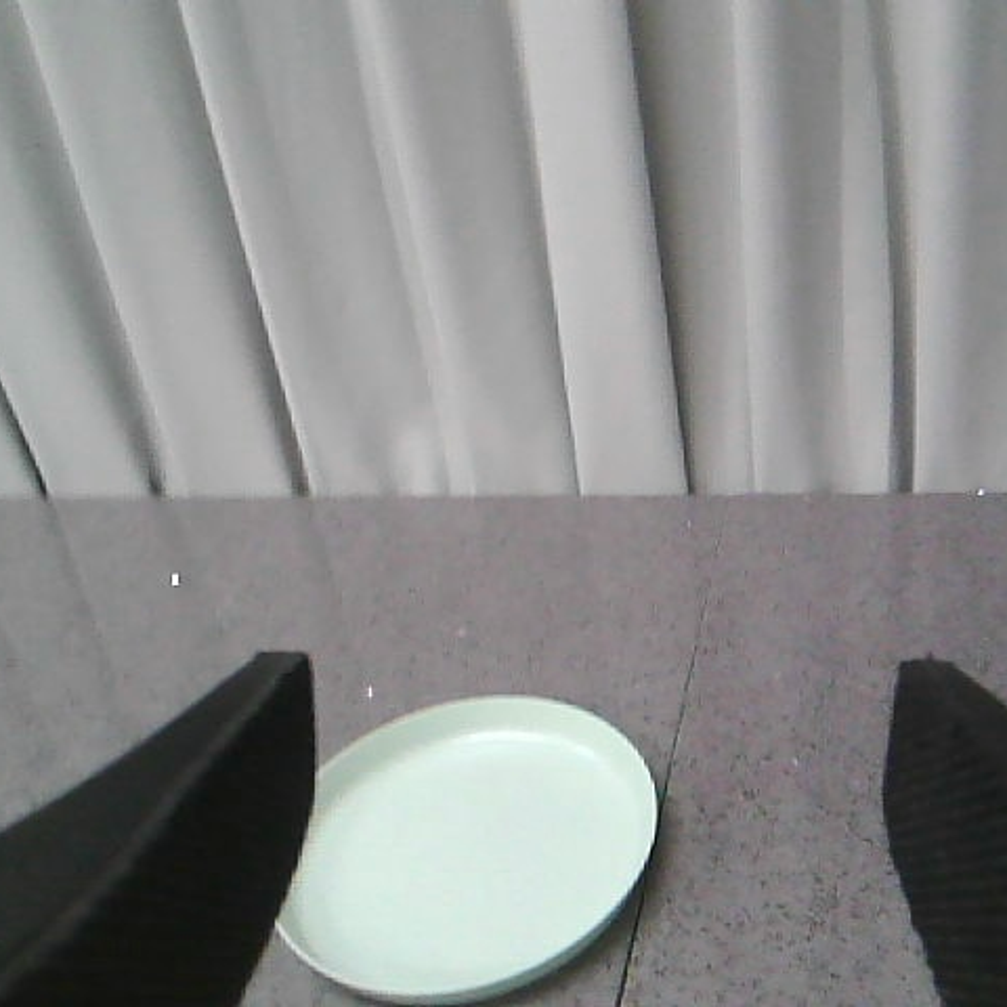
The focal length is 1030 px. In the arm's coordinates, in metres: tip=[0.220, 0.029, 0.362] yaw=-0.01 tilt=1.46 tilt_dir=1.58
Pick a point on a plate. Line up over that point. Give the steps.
Plate: pixel (481, 829)
Where the gripper would land: below the image
Error right in the image ~ -0.099 m
Error up in the image ~ 0.284 m
Image right, in the arm's axes = (cos(yaw), sin(yaw)) = (cos(-0.01), sin(-0.01)) = (1.000, -0.010)
Image up, in the arm's axes = (-sin(yaw), cos(yaw)) = (0.010, 1.000)
Move = error right * image right + error up * image up = -0.099 * (1.000, -0.010) + 0.284 * (0.010, 1.000) = (-0.096, 0.285) m
Goal = tip + move = (0.220, 0.029) + (-0.096, 0.285) = (0.124, 0.314) m
Length of the move = sqrt((-0.096)**2 + 0.285**2) = 0.301 m
Already lined up (within 0.02 m)? 0.301 >= 0.02, so no
